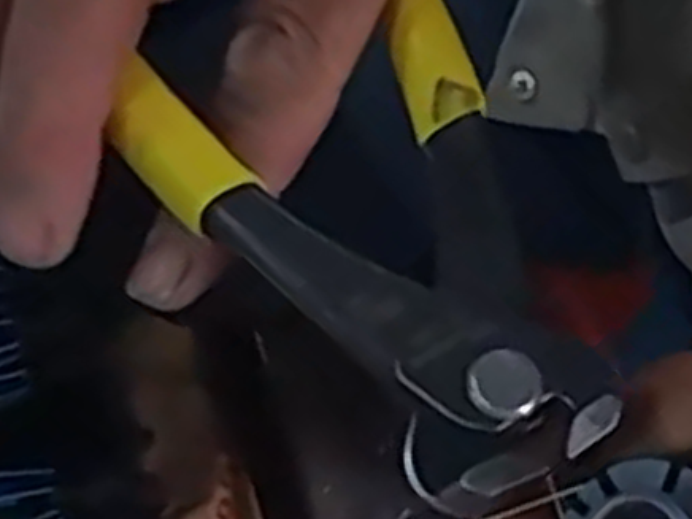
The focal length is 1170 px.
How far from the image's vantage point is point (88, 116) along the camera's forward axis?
0.180 m

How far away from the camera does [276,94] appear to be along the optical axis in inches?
7.50

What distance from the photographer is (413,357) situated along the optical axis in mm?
167

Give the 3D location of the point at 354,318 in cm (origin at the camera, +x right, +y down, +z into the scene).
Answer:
(0.1, 0.9, 17.1)

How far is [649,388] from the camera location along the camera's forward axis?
17.4 centimetres

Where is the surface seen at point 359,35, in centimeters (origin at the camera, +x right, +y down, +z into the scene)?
(0.3, -3.7, 19.6)

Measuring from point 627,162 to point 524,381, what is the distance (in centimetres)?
26.7

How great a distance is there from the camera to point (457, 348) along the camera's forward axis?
16.8cm

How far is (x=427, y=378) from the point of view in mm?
166

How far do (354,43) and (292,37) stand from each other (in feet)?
0.036

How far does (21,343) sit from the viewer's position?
73.0cm

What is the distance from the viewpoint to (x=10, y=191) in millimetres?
187

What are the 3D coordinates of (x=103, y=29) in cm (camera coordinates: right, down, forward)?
(-3.4, -3.3, 17.6)

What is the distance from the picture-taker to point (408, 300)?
6.79 inches
